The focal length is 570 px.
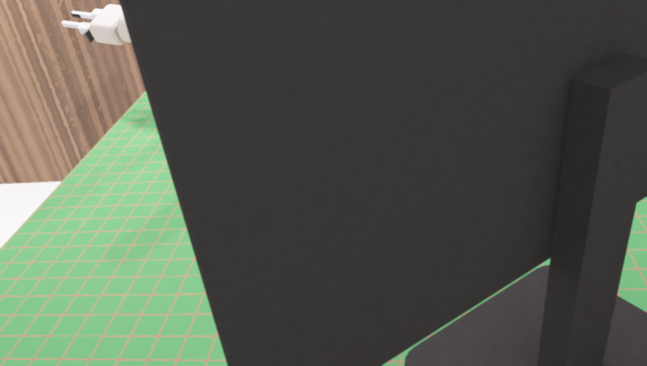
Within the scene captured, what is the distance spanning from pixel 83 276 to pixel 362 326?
47.9 cm

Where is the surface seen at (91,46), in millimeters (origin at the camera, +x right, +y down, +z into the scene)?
(-920, -542, 2247)

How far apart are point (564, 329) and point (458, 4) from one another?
280 mm

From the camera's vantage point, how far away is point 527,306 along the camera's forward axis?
21.75 inches

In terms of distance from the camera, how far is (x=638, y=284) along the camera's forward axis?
0.574 meters

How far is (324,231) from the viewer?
11.02 inches

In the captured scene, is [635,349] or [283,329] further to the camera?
[635,349]

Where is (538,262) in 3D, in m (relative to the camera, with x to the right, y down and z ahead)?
(0.156, 0.058, 0.411)

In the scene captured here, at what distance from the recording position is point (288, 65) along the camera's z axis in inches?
9.12

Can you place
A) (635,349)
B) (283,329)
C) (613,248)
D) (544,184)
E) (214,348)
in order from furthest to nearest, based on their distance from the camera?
(214,348) → (635,349) → (613,248) → (544,184) → (283,329)

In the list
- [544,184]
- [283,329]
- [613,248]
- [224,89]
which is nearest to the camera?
[224,89]

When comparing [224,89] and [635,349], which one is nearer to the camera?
[224,89]

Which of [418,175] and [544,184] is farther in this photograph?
[544,184]

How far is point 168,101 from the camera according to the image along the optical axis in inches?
8.25

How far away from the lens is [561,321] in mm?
430

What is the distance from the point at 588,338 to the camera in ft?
1.474

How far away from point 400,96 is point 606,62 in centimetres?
16.9

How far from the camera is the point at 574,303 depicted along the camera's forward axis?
1.353 feet

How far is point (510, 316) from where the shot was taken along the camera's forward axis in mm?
543

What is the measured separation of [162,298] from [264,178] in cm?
44.0

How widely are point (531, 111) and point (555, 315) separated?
18.2cm

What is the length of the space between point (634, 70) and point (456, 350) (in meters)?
0.289

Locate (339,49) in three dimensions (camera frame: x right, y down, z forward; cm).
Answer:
(0.7, -5.7, 24.3)
